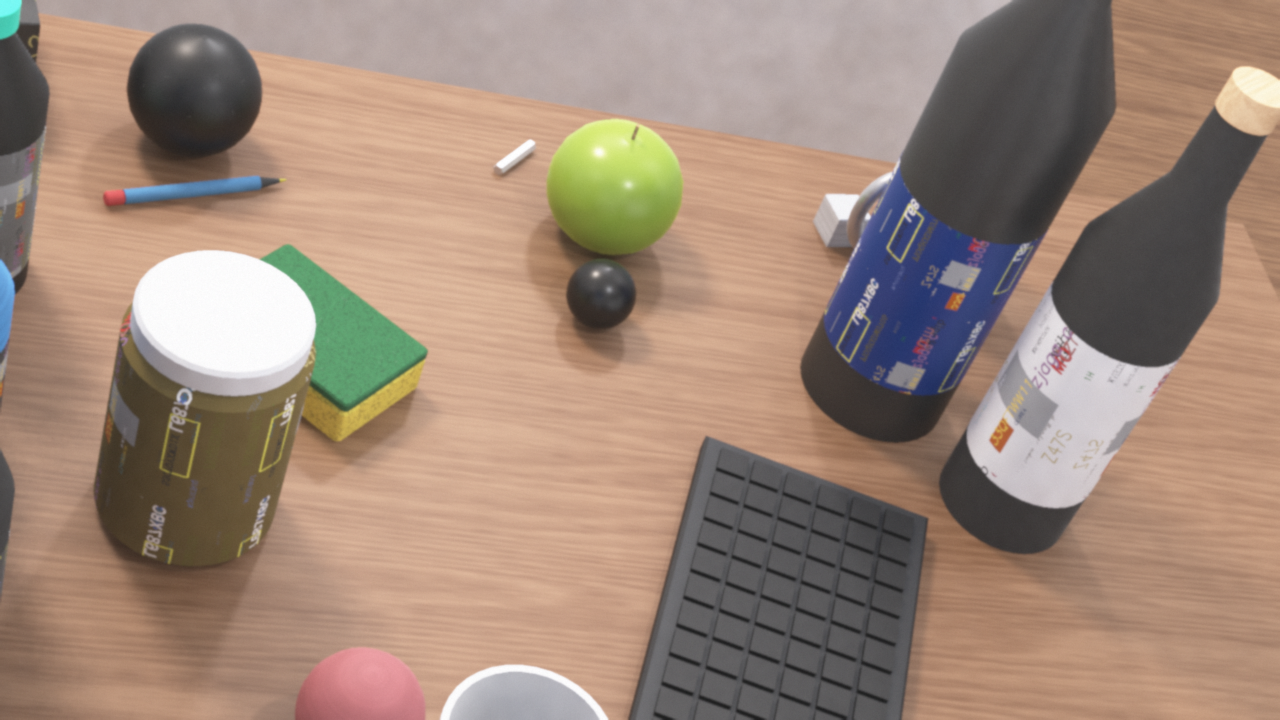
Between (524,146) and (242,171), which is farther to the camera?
(524,146)

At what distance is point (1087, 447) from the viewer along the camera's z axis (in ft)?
3.50

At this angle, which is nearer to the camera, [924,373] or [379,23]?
[924,373]

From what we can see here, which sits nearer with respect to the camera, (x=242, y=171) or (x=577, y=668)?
(x=577, y=668)

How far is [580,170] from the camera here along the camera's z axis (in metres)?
1.16

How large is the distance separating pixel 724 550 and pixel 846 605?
6.8cm

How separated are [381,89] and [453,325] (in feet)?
0.67

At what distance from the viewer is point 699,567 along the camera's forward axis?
1.02 m

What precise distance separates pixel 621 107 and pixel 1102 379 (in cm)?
78.7

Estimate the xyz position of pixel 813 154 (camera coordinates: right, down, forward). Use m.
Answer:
(0.115, -0.136, 1.338)

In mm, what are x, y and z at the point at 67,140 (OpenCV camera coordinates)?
(-320, -123, 1134)

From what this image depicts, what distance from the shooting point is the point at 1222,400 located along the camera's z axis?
1.28 meters

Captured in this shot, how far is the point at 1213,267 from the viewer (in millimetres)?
1001

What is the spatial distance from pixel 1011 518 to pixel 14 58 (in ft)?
1.86

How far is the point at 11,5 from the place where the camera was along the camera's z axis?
0.93 meters

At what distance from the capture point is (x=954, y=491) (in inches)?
44.32

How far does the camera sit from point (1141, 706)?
1.07 meters
